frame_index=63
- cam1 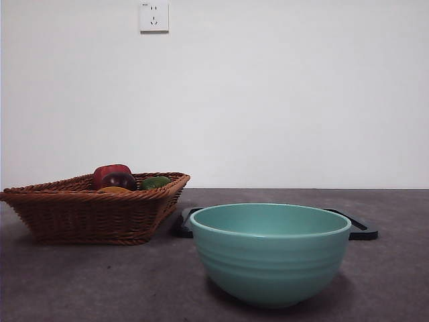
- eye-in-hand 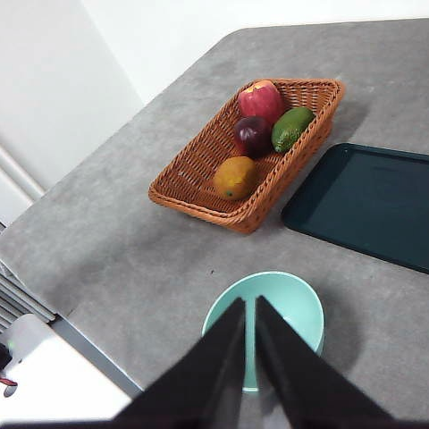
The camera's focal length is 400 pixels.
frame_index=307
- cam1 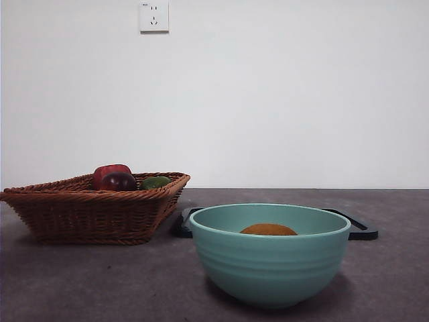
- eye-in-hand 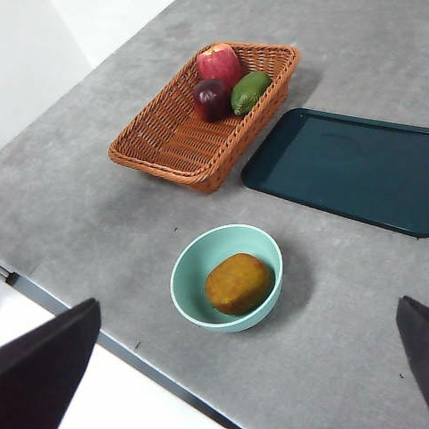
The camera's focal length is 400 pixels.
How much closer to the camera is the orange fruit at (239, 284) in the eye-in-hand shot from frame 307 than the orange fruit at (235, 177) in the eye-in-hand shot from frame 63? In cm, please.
13.5 centimetres.

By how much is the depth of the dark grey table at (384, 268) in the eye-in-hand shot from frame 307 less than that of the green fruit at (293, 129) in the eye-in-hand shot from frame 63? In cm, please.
13.9 centimetres.

